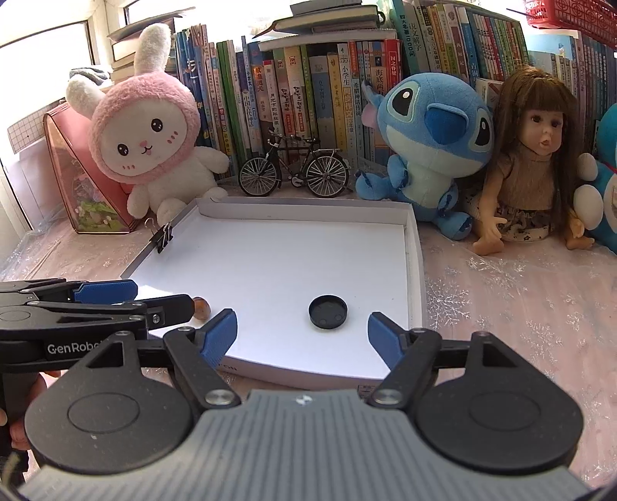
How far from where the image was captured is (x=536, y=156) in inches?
9.83

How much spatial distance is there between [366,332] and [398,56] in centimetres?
34.4

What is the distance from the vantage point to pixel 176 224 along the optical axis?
1.178ft

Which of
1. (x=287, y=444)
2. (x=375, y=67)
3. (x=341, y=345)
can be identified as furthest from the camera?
(x=375, y=67)

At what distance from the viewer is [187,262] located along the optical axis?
0.327m

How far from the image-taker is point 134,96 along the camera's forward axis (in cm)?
27.1

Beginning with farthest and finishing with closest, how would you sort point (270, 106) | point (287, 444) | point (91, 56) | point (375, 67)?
point (91, 56) → point (270, 106) → point (375, 67) → point (287, 444)

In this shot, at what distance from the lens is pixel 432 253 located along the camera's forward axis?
0.301m

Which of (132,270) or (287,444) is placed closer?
(287,444)

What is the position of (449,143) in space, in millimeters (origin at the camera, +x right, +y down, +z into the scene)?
(154, -109, 265)

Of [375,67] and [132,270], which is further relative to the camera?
[375,67]

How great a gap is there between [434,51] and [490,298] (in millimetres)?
368

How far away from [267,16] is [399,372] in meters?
0.475

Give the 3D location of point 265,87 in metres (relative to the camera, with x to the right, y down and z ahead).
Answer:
(-0.062, -0.251, 0.405)

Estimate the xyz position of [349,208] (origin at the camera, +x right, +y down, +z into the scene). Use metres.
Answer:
(0.055, -0.045, 0.348)

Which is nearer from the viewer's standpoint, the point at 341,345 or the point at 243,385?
the point at 243,385

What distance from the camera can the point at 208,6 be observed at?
358mm

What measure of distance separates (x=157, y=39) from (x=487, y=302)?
0.507m

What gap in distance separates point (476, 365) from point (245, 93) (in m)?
0.472

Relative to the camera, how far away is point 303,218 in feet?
1.216

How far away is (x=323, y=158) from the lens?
0.426 m

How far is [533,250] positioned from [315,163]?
0.338m

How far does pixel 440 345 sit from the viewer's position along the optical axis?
0.081 metres
